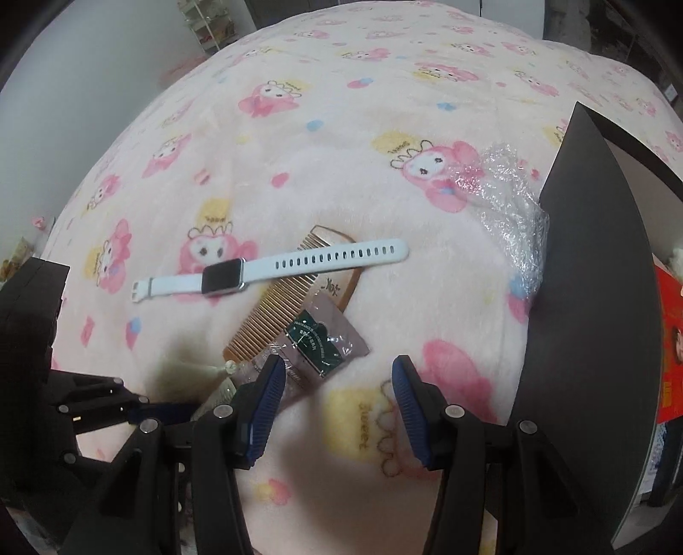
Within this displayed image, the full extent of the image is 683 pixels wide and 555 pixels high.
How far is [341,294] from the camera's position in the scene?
160 millimetres

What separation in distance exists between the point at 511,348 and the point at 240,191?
0.24 m

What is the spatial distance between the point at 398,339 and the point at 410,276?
4.0cm

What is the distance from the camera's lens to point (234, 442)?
2.61 inches

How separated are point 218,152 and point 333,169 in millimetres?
144

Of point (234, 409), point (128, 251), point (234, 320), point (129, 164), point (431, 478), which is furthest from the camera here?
point (129, 164)

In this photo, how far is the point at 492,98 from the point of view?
0.21 meters

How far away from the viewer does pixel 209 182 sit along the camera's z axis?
8.90 inches

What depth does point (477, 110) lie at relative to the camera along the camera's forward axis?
20.4 cm

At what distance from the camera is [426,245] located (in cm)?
16.2

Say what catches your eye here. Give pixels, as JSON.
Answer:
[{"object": "container", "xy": [597, 299]}]

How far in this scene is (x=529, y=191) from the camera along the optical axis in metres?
0.16

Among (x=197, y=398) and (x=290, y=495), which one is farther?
(x=197, y=398)

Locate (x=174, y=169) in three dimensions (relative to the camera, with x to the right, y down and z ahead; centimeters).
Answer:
(-19.4, -14.5, 24.4)

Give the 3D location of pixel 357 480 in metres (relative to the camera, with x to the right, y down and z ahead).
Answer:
(0.011, 0.102, 0.116)

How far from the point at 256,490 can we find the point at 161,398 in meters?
0.10

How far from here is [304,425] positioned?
0.14 meters

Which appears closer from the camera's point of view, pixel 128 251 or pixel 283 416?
pixel 283 416
